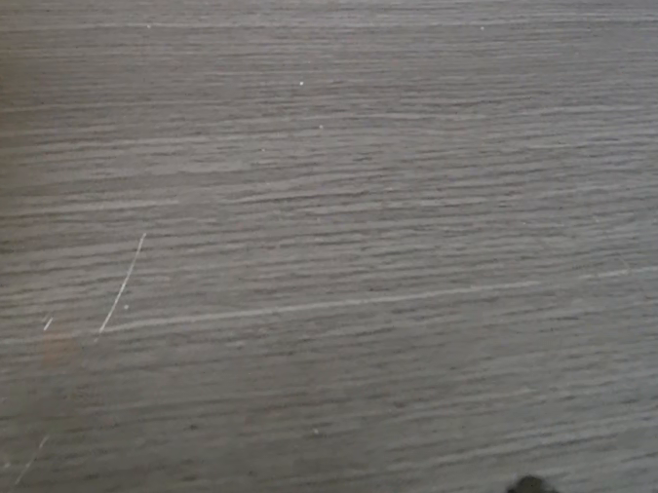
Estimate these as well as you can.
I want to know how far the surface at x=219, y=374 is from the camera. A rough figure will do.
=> 16 centimeters
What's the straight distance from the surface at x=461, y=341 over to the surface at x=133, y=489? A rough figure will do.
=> 9 centimeters
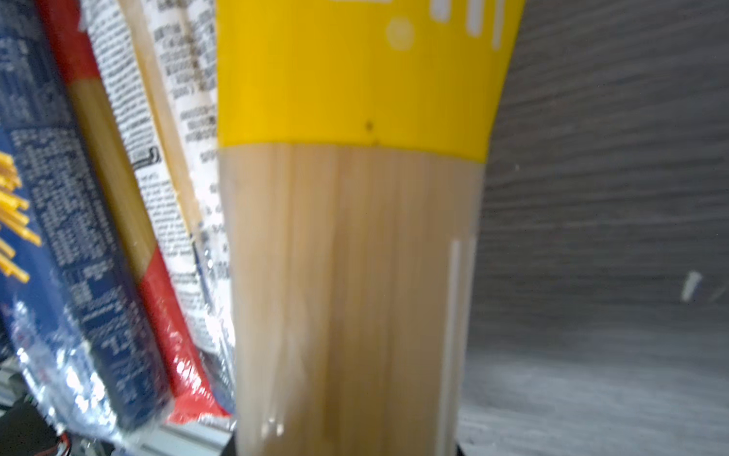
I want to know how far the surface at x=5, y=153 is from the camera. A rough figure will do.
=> 12 centimeters
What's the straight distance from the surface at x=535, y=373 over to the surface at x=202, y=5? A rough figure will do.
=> 17 centimeters
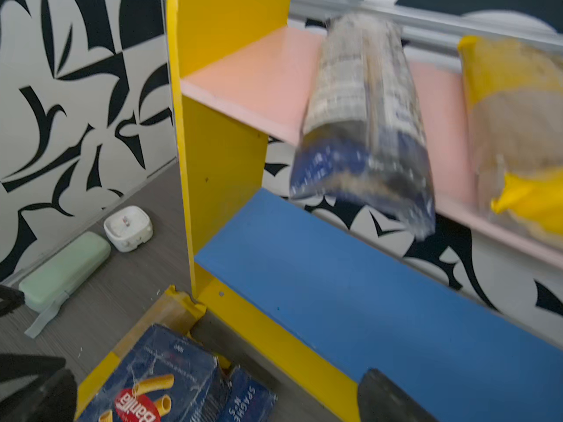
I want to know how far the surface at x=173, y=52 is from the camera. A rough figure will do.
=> 25 centimeters
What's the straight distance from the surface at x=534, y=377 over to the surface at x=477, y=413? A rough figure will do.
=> 10 centimeters
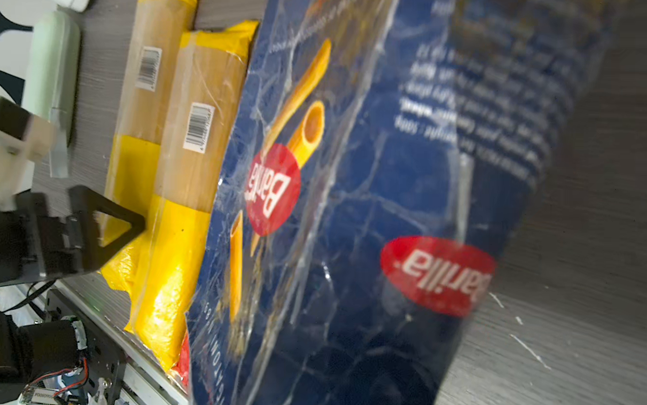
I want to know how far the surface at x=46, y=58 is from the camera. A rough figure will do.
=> 40 centimeters
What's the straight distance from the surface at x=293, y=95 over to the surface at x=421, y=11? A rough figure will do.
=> 6 centimeters
